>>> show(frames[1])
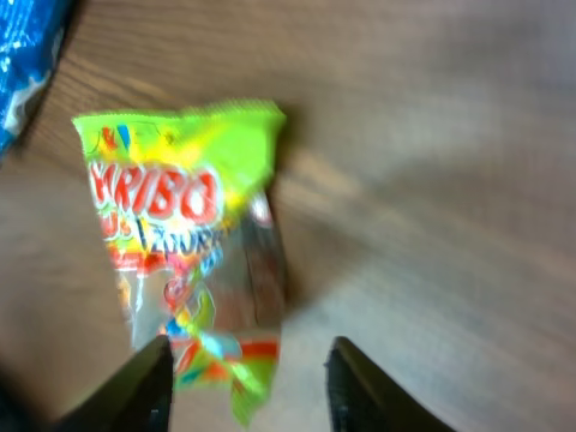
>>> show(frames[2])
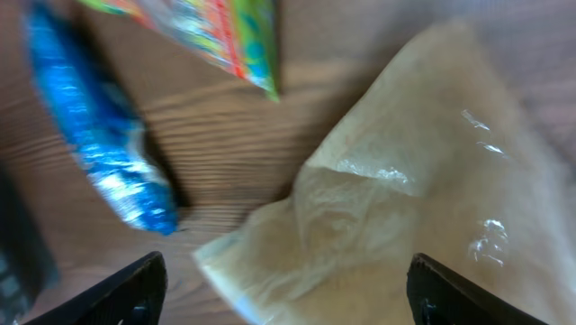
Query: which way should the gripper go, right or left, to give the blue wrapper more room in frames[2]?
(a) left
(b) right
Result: b
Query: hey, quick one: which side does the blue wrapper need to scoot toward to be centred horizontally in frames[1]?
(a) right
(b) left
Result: a
